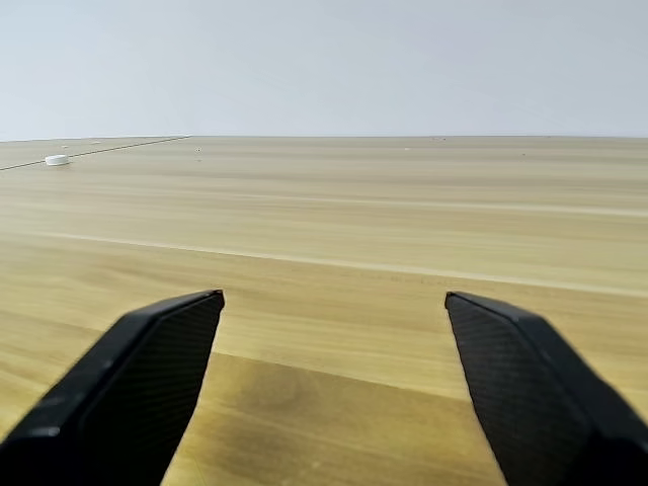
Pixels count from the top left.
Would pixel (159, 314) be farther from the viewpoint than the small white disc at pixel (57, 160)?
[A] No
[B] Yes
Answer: A
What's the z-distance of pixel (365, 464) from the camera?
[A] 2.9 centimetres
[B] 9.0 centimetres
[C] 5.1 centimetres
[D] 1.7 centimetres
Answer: B
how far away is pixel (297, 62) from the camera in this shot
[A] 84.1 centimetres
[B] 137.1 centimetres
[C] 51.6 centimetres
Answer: C
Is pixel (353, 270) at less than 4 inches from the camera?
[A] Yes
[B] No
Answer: B
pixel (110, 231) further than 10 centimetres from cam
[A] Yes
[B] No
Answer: A
